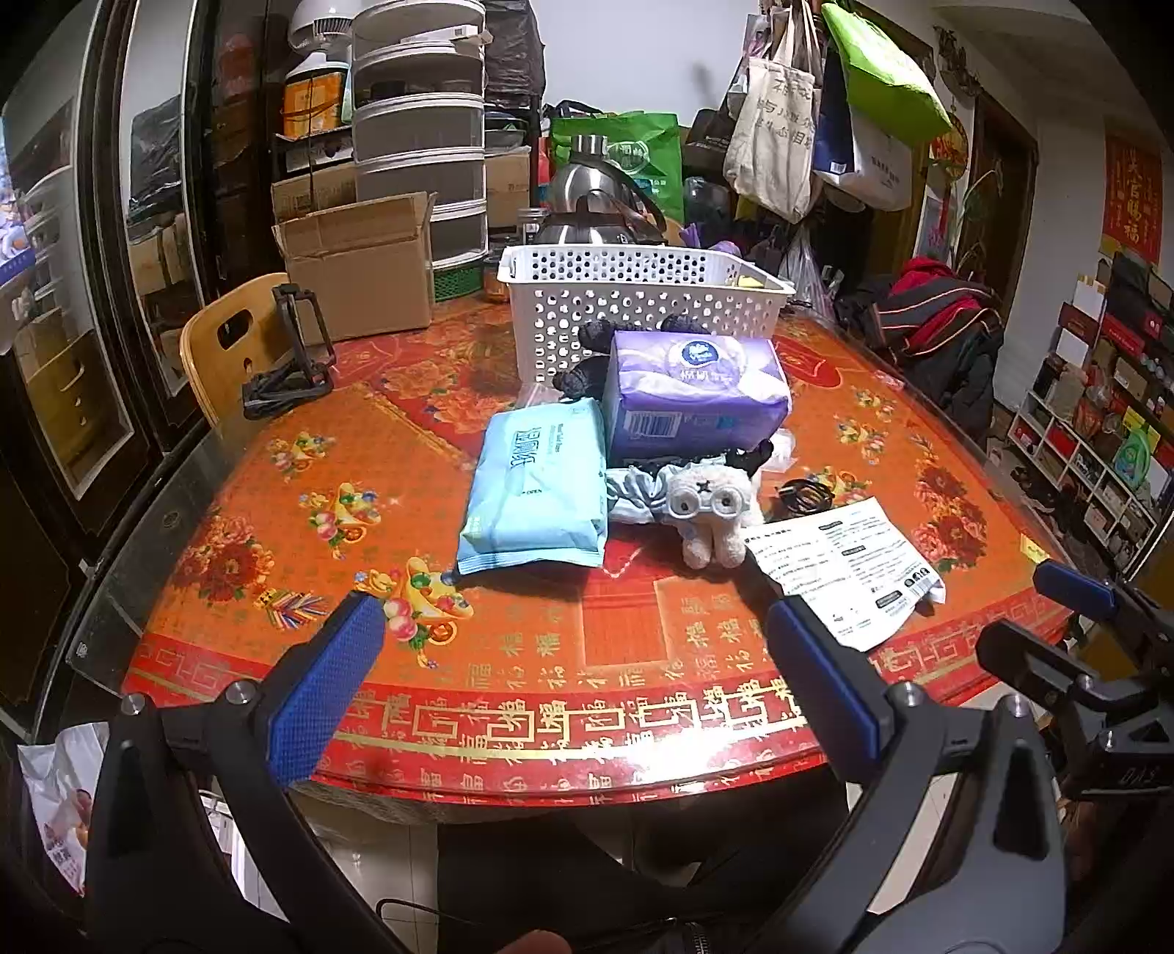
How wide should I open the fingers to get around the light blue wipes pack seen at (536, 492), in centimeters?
About 8.6 cm.
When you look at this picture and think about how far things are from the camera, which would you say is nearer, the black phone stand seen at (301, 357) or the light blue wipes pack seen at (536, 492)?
The light blue wipes pack.
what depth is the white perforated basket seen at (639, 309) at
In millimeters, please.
About 399 mm.
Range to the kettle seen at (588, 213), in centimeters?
About 56.4 cm.
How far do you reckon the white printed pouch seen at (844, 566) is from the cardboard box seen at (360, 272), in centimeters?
About 64.0 cm.
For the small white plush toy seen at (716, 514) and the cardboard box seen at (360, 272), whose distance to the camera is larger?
The cardboard box.
